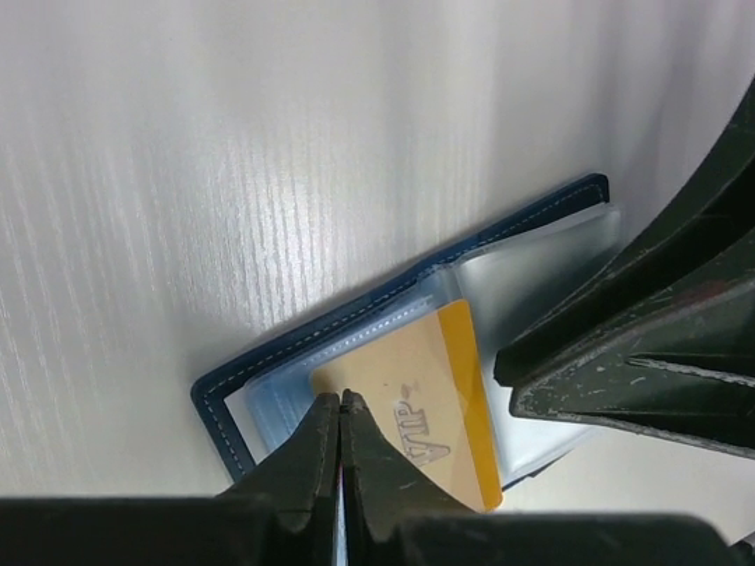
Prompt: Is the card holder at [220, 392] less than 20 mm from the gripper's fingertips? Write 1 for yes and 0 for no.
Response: 0

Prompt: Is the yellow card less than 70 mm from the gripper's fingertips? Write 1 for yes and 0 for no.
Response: 1

